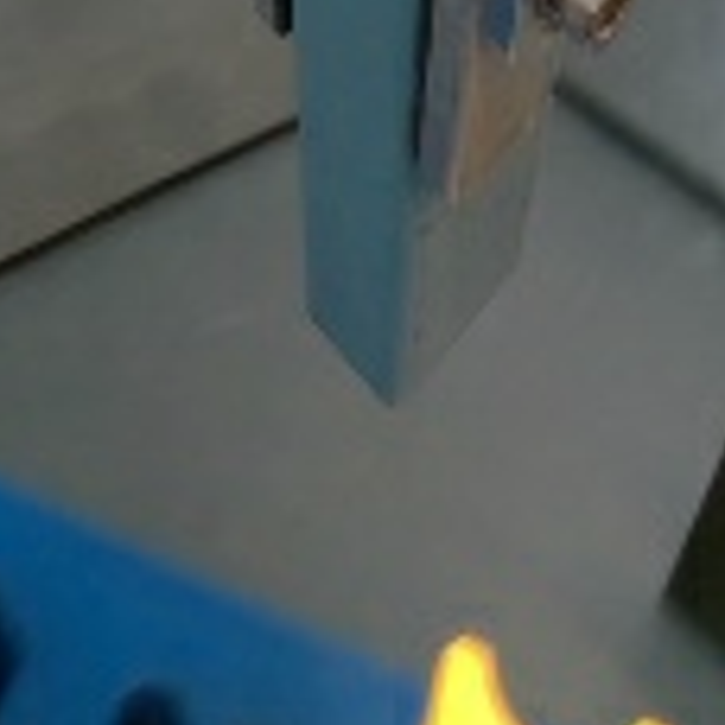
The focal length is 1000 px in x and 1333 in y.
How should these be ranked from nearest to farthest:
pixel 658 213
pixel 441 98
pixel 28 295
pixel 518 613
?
pixel 441 98, pixel 518 613, pixel 28 295, pixel 658 213

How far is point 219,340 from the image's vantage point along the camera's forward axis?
1.345ft

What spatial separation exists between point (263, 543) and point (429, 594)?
5.9 cm

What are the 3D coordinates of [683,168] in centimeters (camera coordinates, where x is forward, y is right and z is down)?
(56.3, 18.1, -8.3)

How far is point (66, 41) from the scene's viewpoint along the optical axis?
1.389ft

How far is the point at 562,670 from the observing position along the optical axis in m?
0.349

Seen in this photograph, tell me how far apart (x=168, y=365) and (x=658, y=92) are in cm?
32.8

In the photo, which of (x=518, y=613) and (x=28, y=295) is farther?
(x=28, y=295)

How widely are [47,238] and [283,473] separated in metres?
0.132

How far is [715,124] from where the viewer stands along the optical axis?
56.0 cm

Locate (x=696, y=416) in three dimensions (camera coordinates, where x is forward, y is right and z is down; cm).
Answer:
(44.6, 14.7, 1.7)

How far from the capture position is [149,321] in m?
0.408

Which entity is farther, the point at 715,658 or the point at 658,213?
the point at 658,213

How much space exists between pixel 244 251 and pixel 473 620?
0.168 m

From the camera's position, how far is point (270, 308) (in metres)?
0.429

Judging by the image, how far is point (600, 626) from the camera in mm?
364

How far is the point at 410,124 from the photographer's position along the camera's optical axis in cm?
15.2

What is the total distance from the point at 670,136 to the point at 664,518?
22.5 cm

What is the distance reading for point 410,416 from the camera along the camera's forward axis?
16.04 inches

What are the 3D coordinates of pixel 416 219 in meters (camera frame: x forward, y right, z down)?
(0.168, 0.009, -0.018)

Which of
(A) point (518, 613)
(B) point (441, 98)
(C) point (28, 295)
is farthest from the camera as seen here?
(C) point (28, 295)

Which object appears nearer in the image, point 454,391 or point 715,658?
point 715,658

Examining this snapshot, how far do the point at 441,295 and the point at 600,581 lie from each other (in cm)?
21.3
